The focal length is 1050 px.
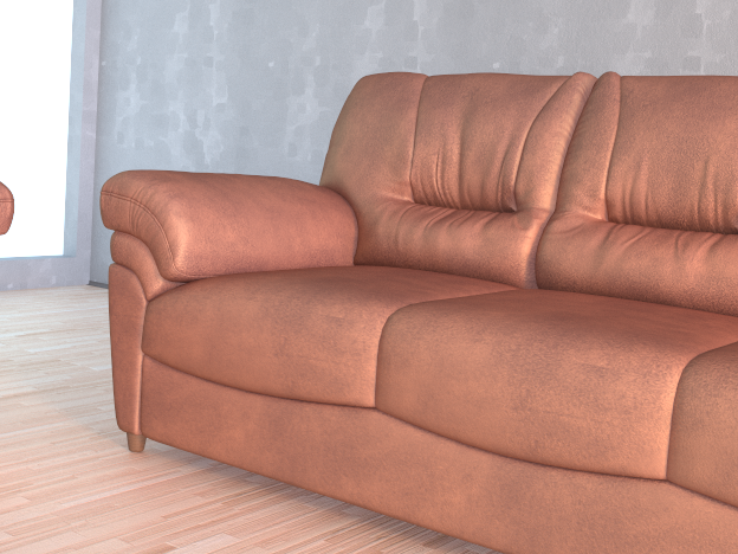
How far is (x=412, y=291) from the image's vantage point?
7.10 feet

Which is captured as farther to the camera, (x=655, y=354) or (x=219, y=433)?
(x=219, y=433)

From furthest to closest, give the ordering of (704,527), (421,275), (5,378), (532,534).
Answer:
1. (5,378)
2. (421,275)
3. (532,534)
4. (704,527)

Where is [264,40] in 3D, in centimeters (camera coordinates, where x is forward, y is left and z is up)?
(436, 44, 98)

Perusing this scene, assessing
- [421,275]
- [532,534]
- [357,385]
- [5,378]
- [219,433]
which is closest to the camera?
[532,534]

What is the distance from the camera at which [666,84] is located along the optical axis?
97.3 inches

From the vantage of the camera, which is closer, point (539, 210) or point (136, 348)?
point (136, 348)

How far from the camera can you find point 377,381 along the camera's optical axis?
1.98 m

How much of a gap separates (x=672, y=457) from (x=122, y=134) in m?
3.74

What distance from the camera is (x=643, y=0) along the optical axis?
135 inches

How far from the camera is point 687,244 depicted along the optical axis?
227 centimetres

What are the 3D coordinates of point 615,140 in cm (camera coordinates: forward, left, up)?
(244, -57, 31)

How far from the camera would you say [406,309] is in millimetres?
1996

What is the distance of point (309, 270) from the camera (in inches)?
95.2

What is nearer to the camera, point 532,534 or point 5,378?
point 532,534

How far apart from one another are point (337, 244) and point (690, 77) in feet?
3.08

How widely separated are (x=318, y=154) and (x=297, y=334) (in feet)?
7.36

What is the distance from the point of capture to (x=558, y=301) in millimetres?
2144

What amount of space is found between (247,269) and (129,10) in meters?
2.80

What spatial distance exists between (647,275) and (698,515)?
2.37ft

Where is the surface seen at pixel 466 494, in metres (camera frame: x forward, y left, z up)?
(1.88, -0.17, -0.39)

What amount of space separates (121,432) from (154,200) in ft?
2.10

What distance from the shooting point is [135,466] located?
2319 millimetres
